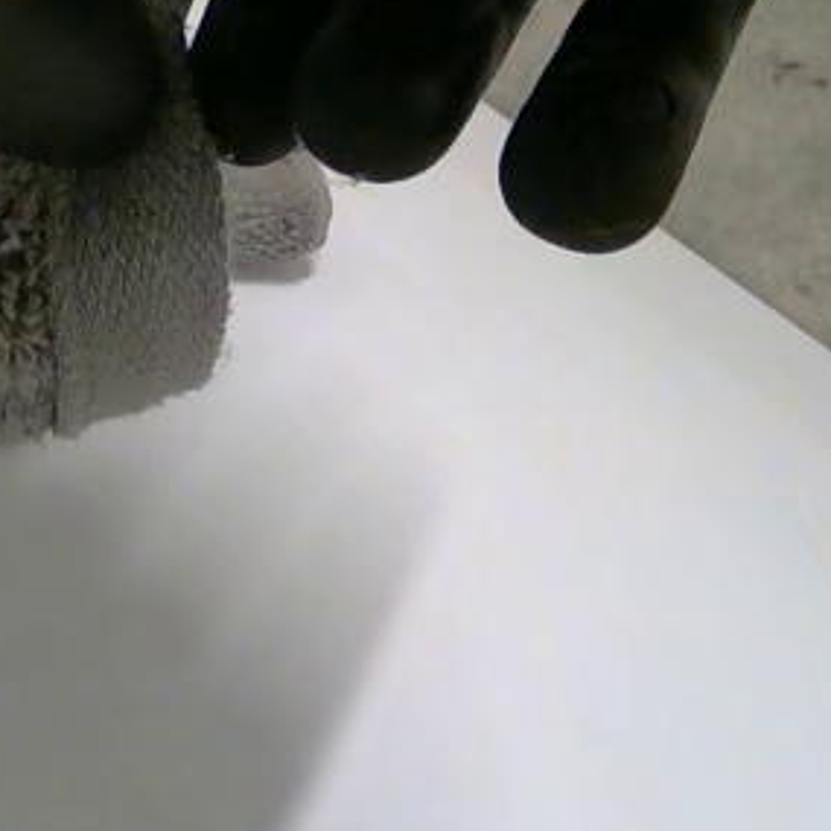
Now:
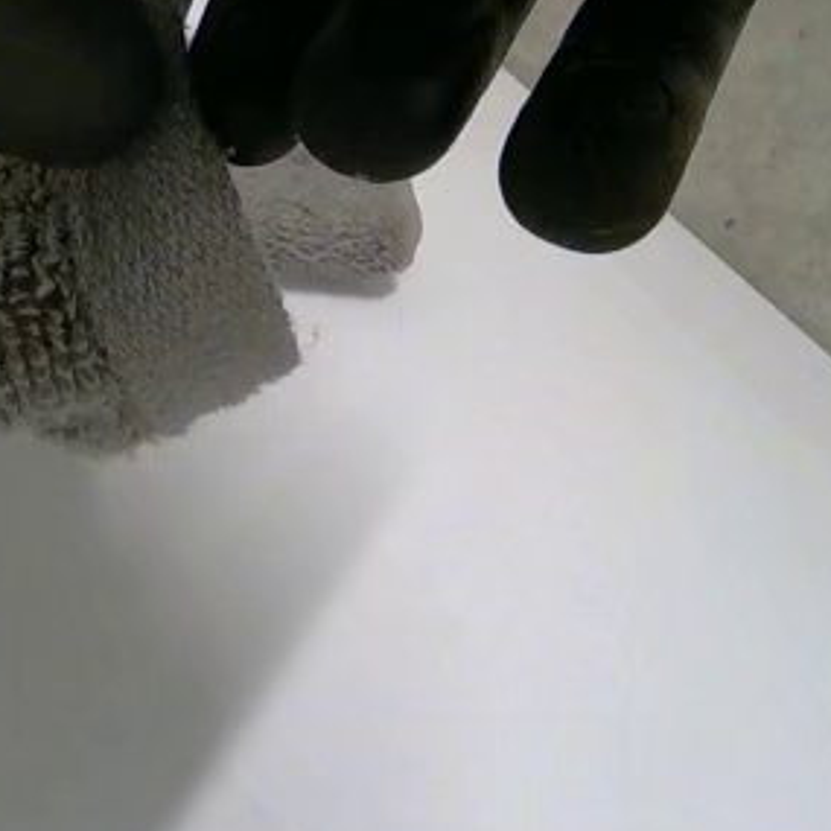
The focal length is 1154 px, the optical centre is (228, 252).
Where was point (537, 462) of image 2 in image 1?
[475, 433]
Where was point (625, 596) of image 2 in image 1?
[579, 562]
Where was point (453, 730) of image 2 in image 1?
[402, 720]
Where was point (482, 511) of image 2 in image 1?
[419, 488]
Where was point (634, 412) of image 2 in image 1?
[574, 376]
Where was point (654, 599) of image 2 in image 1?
[611, 562]
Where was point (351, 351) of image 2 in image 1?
[266, 337]
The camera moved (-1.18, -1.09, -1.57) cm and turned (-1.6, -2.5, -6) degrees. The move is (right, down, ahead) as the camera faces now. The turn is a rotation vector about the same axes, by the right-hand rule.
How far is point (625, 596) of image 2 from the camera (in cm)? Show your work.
In image 1: (579, 562)
Lens distortion: small
Corrected for the turn = (579, 562) rotated by (1.6, 2.5, 6) degrees = (599, 569)
Disparity in y = 569 − 596 = -27 px
Pixels from centre = 569 − 252 = 317 px
Depth = (focal length × move down − pixels from centre × move ahead) / disparity = (1154 × (-1.09) − 317 × (-1.57)) / (-27) = (-1257.86 − (-497.69)) / (-27) = -760.17 / (-27) = 28.2 cm
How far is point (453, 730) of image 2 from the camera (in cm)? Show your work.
In image 1: (402, 720)
Lens distortion: small
Corrected for the turn = (402, 720) rotated by (1.6, 2.5, 6) degrees = (403, 704)
Disparity in x = 403 − 453 = -50 px
Pixels from centre = 403 − 228 = 175 px
Depth = (focal length × move right − pixels from centre × move ahead) / disparity = (1154 × (-1.18) − 175 × (-1.57)) / (-50) = (-1361.72 − (-274.75)) / (-50) = -1086.97 / (-50) = 21.7 cm
